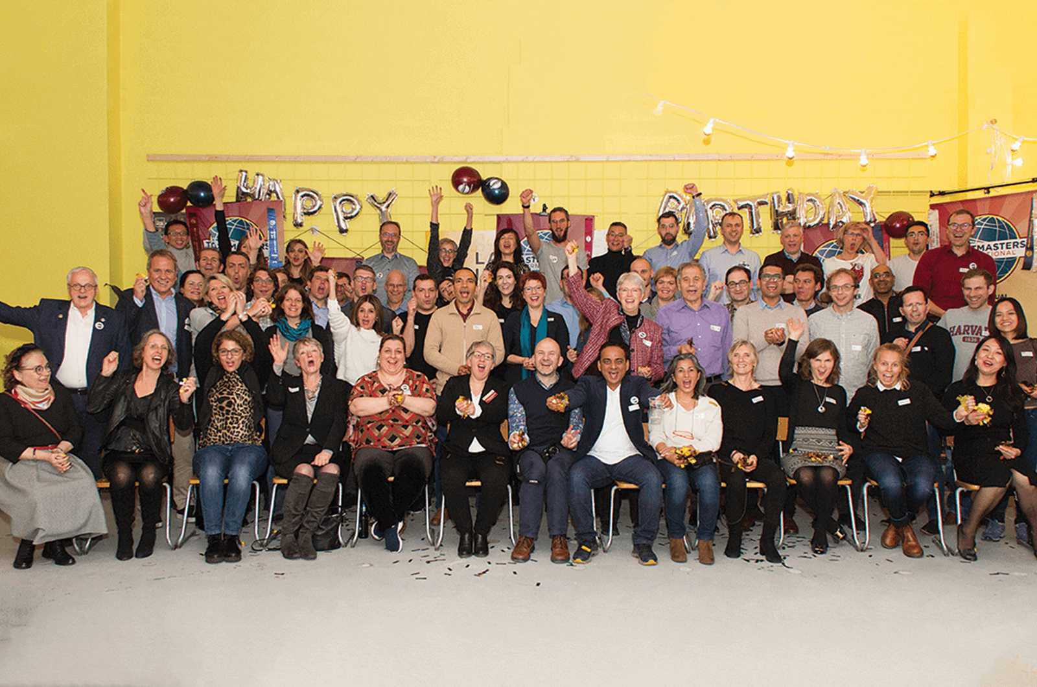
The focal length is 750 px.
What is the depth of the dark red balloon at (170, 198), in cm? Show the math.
Opposite edges: (156, 199), (188, 199)
Actual size ≈ 28.7 cm
Apparent size = 188 - 156 = 32 px
Depth = focal length * actual size / apparent size = 750 * 28.7 / 32 = 672.7 cm
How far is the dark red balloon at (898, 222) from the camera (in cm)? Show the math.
Opposite edges: (884, 221), (914, 221)
Actual size ≈ 27.2 cm
Apparent size = 914 - 884 = 30 px
Depth = focal length * actual size / apparent size = 750 * 27.2 / 30 = 680.0 cm
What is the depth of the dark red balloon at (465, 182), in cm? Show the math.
Opposite edges: (451, 180), (482, 180)
Actual size ≈ 29.3 cm
Apparent size = 482 - 451 = 31 px
Depth = focal length * actual size / apparent size = 750 * 29.3 / 31 = 708.9 cm
